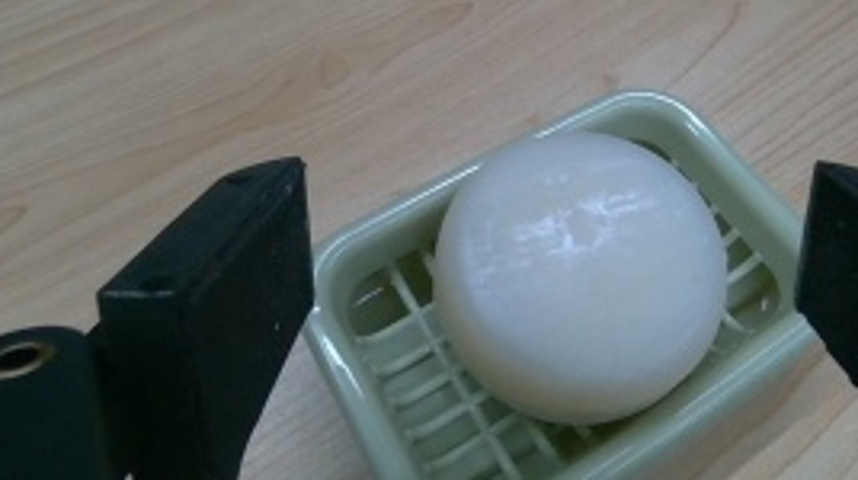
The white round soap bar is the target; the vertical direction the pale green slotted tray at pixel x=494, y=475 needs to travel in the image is up.
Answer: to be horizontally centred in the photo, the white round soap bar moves left.
